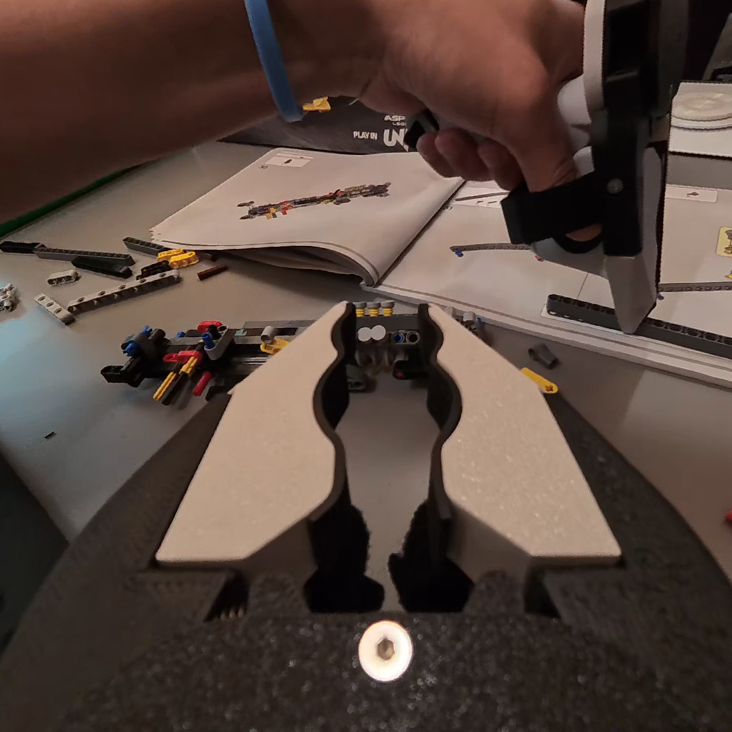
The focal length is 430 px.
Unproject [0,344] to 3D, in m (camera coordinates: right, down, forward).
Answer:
(-0.276, -0.018, 0.351)

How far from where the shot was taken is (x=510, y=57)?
0.16 m

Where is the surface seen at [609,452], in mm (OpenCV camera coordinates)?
(45, 16, 78)

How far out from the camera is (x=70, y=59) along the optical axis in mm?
171

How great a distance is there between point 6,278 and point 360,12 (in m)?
0.42

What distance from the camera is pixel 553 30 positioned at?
161 mm

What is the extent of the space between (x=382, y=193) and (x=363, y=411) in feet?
0.73

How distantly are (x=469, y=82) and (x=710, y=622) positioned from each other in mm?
179

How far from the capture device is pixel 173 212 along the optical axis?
455 mm

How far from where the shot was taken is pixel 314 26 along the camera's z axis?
17.0 centimetres

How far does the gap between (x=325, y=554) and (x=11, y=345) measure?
0.38 metres

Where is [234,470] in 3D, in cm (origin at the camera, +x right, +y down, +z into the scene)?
(-2.3, 1.8, 7.9)

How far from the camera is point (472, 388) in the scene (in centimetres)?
9.5

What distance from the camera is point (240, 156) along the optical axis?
20.84 inches

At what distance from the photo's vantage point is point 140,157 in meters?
0.21

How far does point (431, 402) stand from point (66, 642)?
0.08m

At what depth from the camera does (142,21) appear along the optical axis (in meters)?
0.17

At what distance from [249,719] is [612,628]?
0.04 m
